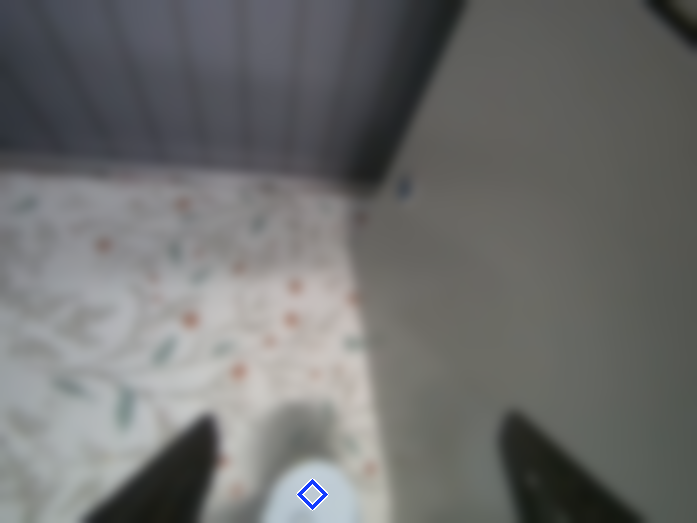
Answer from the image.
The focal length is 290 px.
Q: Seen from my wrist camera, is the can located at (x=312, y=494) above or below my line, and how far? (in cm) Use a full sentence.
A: In the eye-in-hand camera, the up/down gap between the gripper's aim and the can located at (x=312, y=494) is 17 centimeters down.
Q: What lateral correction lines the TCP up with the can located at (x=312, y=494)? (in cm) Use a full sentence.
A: The TCP must translate sideways to align with the can located at (x=312, y=494), by 4 centimeters left.
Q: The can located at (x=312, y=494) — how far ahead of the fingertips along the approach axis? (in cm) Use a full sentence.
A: The remaining forward travel before the fingers are even with the can located at (x=312, y=494) is 7 centimeters.
